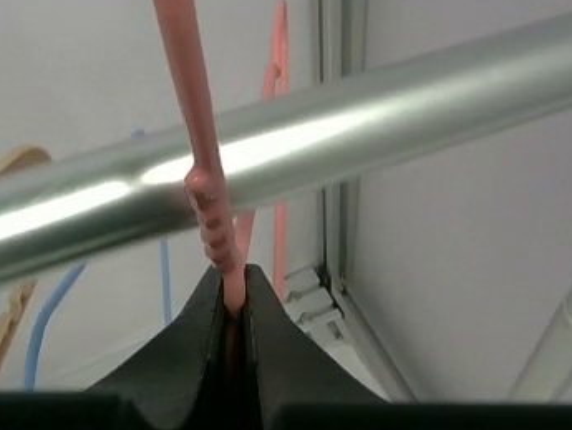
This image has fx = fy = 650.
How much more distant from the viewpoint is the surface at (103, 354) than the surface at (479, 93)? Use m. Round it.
0.53 meters.
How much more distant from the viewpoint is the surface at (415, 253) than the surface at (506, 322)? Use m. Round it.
0.09 meters.
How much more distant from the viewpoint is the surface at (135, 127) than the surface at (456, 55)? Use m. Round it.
0.33 meters.
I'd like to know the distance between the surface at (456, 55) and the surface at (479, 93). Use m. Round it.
0.01 meters.
